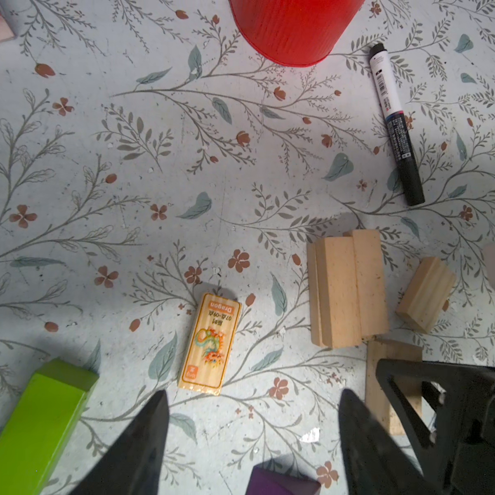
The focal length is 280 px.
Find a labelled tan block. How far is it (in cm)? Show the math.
Position in the image: (432, 282)
Edges: (410, 326), (443, 262)
Span in pixels = √((443 - 410)² + (326 - 262)²) = 72 px
Physical span ≈ 6.3 cm
Distance from the camera = focal length × physical span / span in pixels = 280 × 6.3 / 72 = 24.5 cm
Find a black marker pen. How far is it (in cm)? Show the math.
Position in the image: (377, 57)
Edges: (375, 44), (416, 204)
Span in pixels = √((416 - 375)² + (204 - 44)²) = 165 px
Physical span ≈ 14.6 cm
Distance from the camera = focal length × physical span / span in pixels = 280 × 14.6 / 165 = 24.8 cm
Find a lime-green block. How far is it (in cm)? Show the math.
Position in the image: (20, 465)
Edges: (8, 421), (62, 450)
Span in pixels = √((62 - 8)² + (450 - 421)²) = 61 px
Physical span ≈ 3.1 cm
Distance from the camera = focal length × physical span / span in pixels = 280 × 3.1 / 61 = 14.2 cm
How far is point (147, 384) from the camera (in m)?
0.19
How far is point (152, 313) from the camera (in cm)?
19.5
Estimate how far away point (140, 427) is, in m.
0.08
